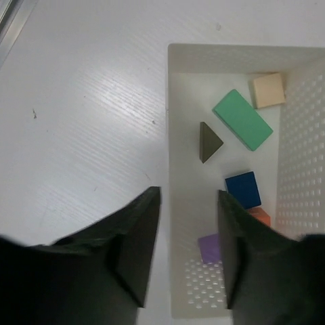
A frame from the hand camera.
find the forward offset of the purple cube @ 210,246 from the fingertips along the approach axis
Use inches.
1.1 in
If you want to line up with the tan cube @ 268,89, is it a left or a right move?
right
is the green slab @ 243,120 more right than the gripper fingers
yes
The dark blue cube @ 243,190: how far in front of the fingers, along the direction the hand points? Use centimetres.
6.9 cm
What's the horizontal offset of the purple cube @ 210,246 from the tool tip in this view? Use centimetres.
2.0 cm right
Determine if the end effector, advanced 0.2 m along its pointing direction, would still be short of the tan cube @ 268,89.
no
